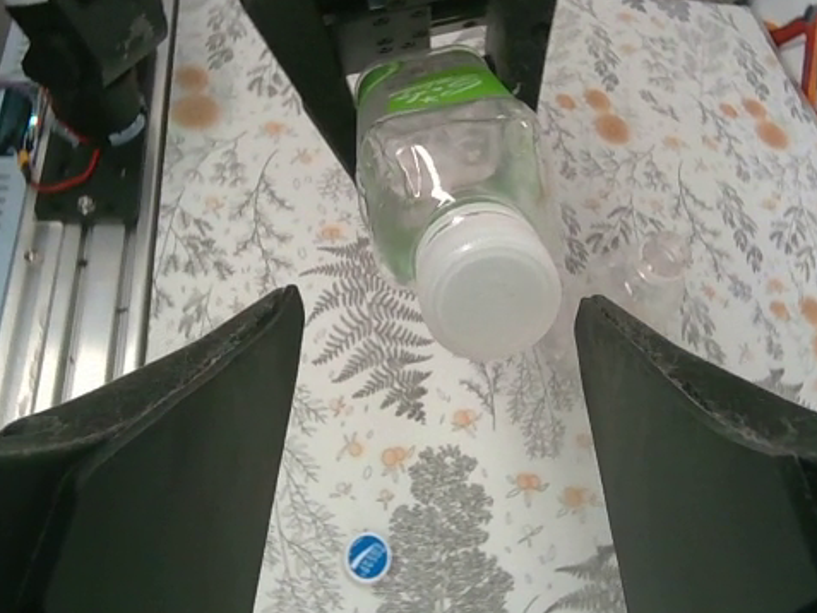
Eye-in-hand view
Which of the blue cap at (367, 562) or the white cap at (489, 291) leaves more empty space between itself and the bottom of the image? The white cap
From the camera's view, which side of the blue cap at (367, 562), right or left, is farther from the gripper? Left
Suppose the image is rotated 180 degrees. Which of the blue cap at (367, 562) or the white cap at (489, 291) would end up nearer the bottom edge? The white cap
